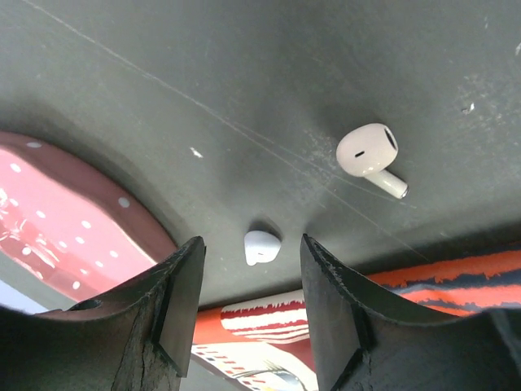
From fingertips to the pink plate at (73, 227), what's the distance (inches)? 5.7 inches
